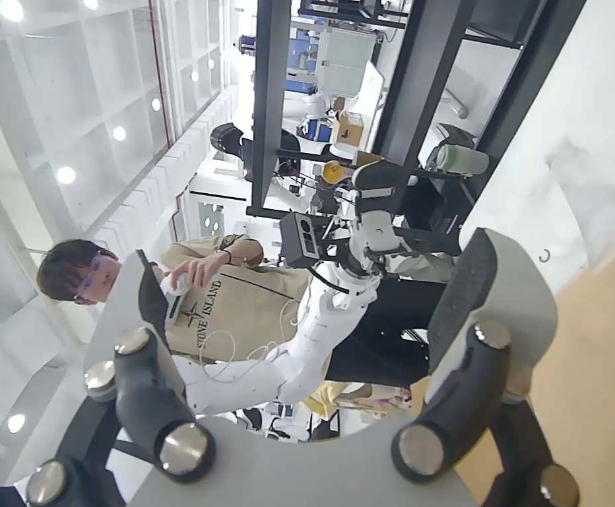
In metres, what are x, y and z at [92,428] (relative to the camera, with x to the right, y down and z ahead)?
(-0.048, 0.039, 0.075)

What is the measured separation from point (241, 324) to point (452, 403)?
3.126 ft

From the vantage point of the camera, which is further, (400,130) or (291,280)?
(291,280)

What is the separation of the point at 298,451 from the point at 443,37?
69.0 centimetres

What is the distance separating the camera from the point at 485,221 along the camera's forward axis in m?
0.566

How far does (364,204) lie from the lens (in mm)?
394

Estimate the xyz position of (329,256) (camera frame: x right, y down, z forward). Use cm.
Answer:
(2.9, 0.7, 44.0)

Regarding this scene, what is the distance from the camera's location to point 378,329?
105.2cm

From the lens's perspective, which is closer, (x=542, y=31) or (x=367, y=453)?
(x=367, y=453)

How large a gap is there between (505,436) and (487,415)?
0.076 ft

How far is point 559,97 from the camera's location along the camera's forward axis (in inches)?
15.47

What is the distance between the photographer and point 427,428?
2.52 inches

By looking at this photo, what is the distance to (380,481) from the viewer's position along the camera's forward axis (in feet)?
0.200

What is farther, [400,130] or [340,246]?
[400,130]

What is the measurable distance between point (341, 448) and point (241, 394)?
2.235 feet

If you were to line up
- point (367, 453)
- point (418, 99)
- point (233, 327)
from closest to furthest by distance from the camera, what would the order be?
point (367, 453) < point (418, 99) < point (233, 327)

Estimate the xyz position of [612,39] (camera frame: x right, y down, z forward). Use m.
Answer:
(0.363, -0.248, 0.307)

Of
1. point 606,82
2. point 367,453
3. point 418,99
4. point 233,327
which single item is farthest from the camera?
point 233,327

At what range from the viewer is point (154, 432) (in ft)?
0.220

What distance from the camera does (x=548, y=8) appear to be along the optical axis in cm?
71.1

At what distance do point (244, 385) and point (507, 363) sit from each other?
0.683m

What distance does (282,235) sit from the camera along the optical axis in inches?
15.76

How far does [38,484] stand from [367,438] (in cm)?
6.6
